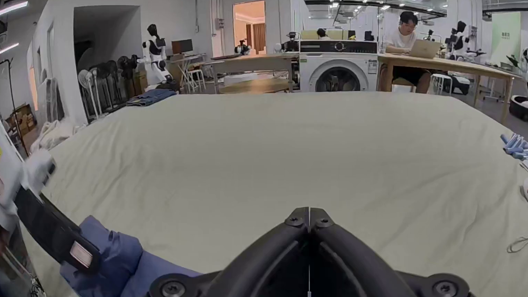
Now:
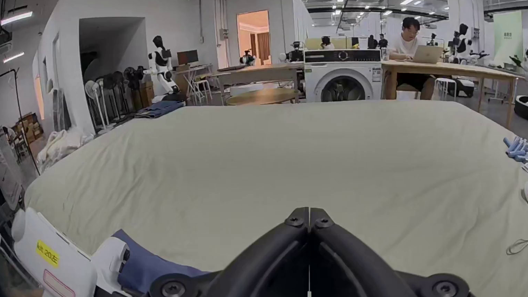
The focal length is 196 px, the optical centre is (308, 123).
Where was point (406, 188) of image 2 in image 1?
[403, 181]
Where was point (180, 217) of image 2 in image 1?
[166, 208]
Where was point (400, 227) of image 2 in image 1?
[397, 221]
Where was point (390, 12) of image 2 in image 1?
[387, 7]
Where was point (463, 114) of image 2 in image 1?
[460, 109]
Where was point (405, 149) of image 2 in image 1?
[401, 141]
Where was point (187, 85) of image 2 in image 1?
[181, 74]
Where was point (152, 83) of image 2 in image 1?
[145, 72]
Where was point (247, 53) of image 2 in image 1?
[242, 42]
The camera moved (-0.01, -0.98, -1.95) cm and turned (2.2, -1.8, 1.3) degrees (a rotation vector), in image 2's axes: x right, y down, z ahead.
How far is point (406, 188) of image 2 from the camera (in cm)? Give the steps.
Same point in image 1: (403, 181)
Lens distortion: too large to triangulate
Estimated depth ≈ 34.5 cm
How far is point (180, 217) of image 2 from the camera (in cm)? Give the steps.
Same point in image 1: (166, 208)
Lens distortion: too large to triangulate
Estimated depth ≈ 28.6 cm
